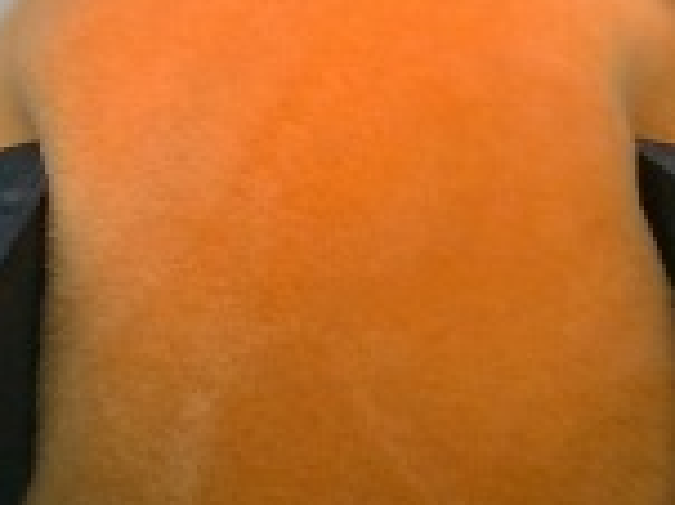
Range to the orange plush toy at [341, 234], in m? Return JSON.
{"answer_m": 0.083}
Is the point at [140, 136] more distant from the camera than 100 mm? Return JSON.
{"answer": false}
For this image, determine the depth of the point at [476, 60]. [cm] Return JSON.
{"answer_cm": 8.8}
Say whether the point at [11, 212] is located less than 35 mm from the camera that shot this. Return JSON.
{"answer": false}
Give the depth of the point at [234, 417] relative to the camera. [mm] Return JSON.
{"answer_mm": 79}
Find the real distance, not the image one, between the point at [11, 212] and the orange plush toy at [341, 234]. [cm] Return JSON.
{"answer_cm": 2.8}
